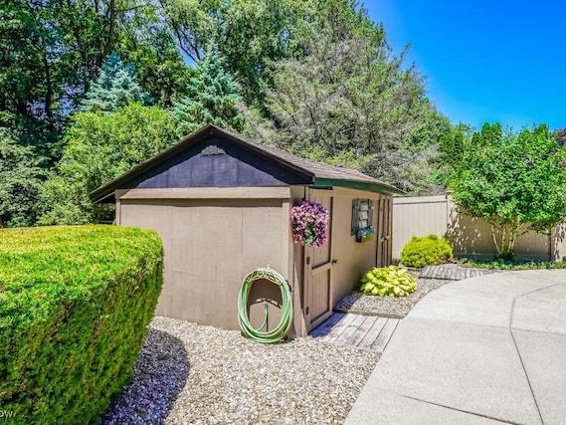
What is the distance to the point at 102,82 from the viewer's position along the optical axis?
14045 mm

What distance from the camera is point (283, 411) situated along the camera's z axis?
9.21 ft

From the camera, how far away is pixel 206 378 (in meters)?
3.27

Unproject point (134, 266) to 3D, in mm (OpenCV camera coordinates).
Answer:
(-1084, 393, 2608)

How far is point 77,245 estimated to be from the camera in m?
2.59

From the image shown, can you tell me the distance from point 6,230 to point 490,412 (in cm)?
453

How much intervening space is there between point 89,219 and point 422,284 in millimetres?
7699

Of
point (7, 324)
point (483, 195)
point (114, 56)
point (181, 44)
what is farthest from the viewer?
point (181, 44)

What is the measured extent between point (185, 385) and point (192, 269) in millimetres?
1896

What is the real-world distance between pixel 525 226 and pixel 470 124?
22939 millimetres

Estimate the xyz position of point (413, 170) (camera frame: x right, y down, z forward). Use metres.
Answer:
(4.63, -1.48, 12.86)

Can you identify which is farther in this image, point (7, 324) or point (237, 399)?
point (237, 399)

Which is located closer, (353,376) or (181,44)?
(353,376)

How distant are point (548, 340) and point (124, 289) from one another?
15.1 feet

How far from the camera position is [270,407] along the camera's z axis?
2.85 m

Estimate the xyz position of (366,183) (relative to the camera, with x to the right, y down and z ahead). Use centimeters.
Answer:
(137, -47, 593)

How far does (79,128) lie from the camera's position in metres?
10.2

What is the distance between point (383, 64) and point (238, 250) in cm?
1308

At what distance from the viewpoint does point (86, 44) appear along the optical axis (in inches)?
676

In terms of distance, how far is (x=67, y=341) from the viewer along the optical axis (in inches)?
76.4

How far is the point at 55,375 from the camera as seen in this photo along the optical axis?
1896 millimetres

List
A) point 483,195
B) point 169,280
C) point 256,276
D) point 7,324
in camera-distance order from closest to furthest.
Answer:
point 7,324
point 256,276
point 169,280
point 483,195

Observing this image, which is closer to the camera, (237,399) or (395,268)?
(237,399)
